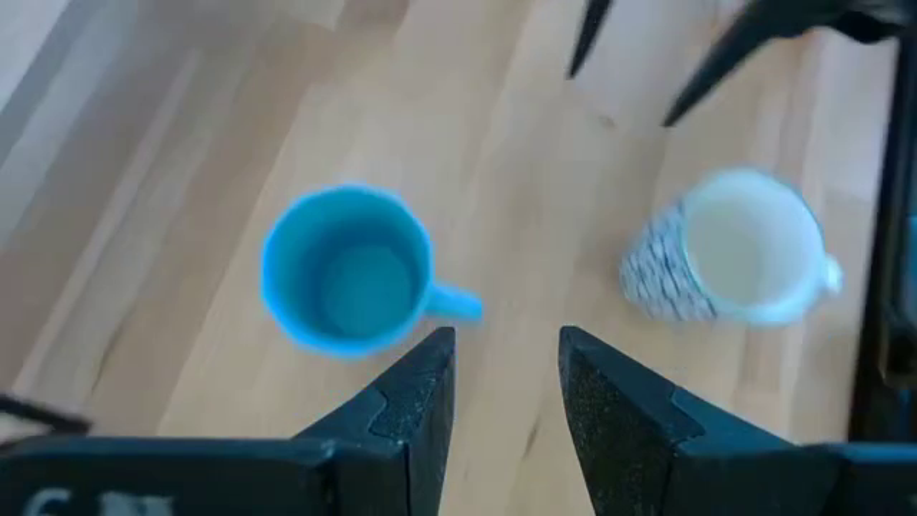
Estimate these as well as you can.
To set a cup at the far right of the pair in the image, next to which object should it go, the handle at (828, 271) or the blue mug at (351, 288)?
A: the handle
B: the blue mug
A

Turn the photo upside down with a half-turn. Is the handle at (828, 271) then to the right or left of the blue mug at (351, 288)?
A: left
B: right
A

